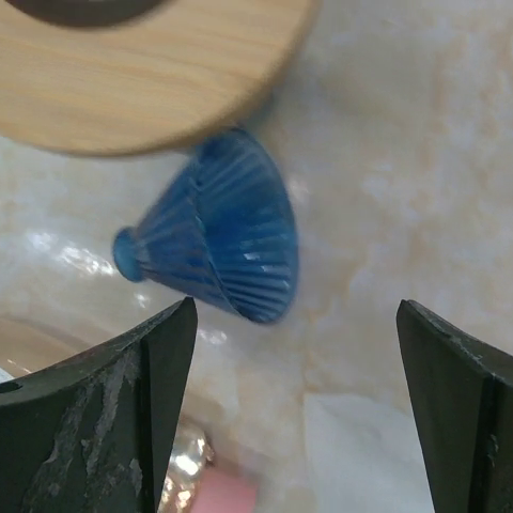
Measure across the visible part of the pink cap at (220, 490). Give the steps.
Physical size ≈ 3.1 cm
Edges: (199, 490), (255, 490)
Apparent size = 255 − 199 = 56 px
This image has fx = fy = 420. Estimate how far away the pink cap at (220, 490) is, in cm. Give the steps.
Depth = focal length × physical size / apparent size = 420 × 3.1 / 56 = 23.2 cm
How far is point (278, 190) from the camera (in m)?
0.239
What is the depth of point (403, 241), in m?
0.254
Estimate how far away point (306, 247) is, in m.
0.251
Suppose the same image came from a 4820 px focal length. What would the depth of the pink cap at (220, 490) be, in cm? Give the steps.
Depth = focal length × physical size / apparent size = 4820 × 3.1 / 56 = 266.8 cm
